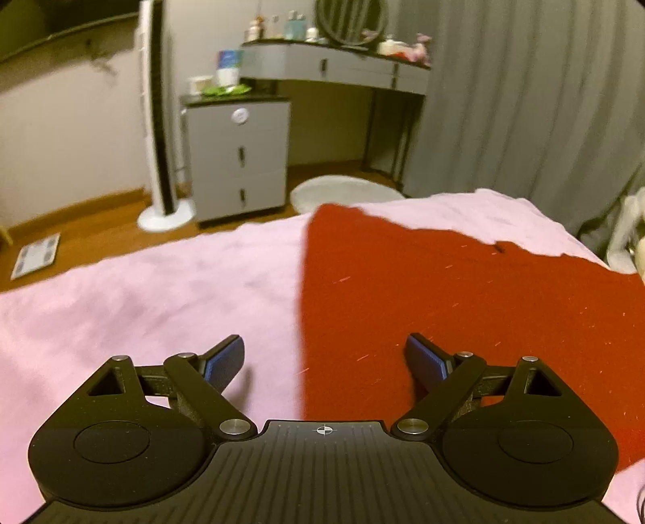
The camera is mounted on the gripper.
### Which is the closer of the two, the point at [475, 186] or the point at [299, 193]?
point at [475, 186]

### Which is the closer of the two, the point at [177, 50] or the point at [117, 180]?
point at [177, 50]

### Which is the closer of the two, the point at [465, 104] or the point at [337, 86]?
point at [465, 104]

### Give me the range from the camera to the point at [485, 264]. (Unit: meters) Leave out the unit.
0.28

### Based on this photo, what's the distance between the point at [337, 86] and the point at [465, 104] (meters)? Leave out the unit.
0.72

### distance from the point at [299, 193] to the point at [475, 186] (meters)? Leave out the unit.
0.85

